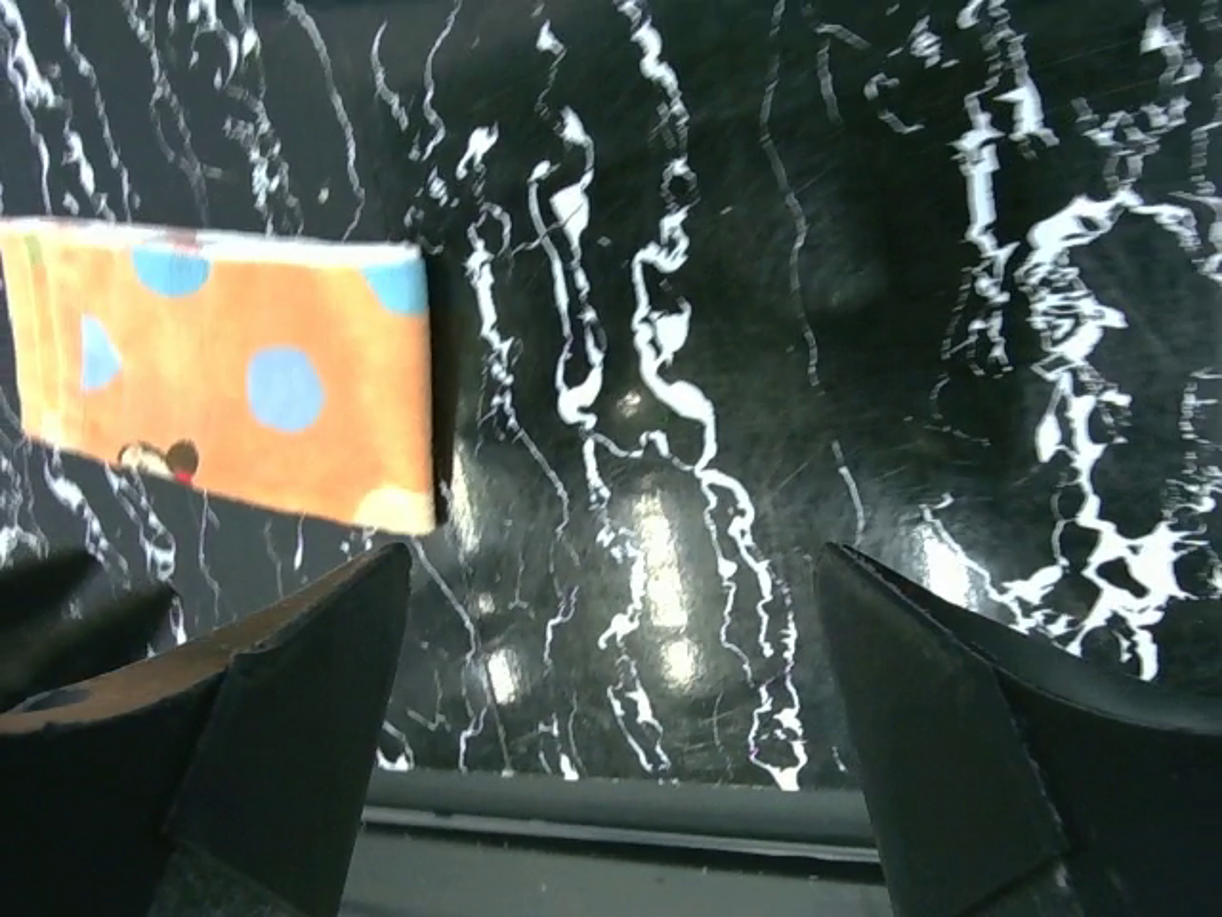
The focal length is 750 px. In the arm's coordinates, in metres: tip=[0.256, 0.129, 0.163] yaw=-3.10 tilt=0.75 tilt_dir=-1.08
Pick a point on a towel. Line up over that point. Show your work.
Towel: at (243, 367)
Where the gripper would land: (763, 440)
Gap right in the image ~ -0.239 m
Gap up in the image ~ 0.025 m
Image right, in the arm's axes = (cos(yaw), sin(yaw)) = (cos(-3.10), sin(-3.10)) = (-0.999, -0.042)
Image up, in the arm's axes = (-sin(yaw), cos(yaw)) = (0.042, -0.999)
Move = gap right * image right + gap up * image up = -0.239 * (-0.999, -0.042) + 0.025 * (0.042, -0.999) = (0.240, -0.015) m
New position = tip + move = (0.256, 0.129) + (0.240, -0.015) = (0.496, 0.114) m
Length of the move = sqrt(0.240**2 + (-0.015)**2) = 0.240 m
Already lined up (within 0.02 m)? 0.240 >= 0.02, so no
